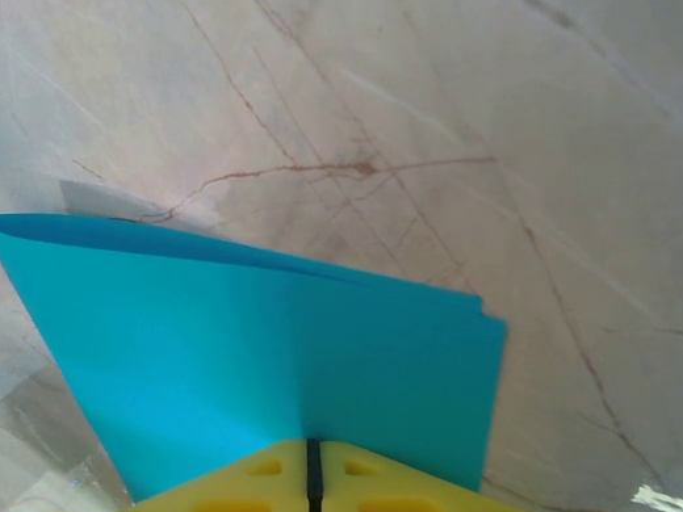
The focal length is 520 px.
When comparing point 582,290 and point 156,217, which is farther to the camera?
point 156,217

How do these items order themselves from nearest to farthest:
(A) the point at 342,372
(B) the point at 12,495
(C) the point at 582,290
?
1. (C) the point at 582,290
2. (A) the point at 342,372
3. (B) the point at 12,495

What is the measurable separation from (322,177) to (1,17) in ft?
0.194

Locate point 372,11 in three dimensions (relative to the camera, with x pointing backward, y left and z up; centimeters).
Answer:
(-5.1, -0.3, 2.4)

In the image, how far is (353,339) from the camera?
0.072 metres

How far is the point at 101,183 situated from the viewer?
0.085 metres

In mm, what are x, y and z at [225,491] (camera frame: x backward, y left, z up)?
(-69, 16, -33)

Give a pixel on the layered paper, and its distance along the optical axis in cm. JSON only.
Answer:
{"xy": [262, 336], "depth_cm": 8.1}

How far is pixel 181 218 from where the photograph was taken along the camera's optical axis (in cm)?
7.9

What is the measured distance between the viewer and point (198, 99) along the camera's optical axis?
6.6 cm

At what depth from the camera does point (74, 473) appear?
17.1cm

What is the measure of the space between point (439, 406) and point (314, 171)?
3.6 centimetres

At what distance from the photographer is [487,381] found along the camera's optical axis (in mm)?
66

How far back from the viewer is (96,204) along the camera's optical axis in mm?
88

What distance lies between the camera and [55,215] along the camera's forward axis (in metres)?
0.094

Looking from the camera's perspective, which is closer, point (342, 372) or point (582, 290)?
point (582, 290)

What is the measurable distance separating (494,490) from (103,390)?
8.9 centimetres

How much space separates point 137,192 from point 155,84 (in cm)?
2.0
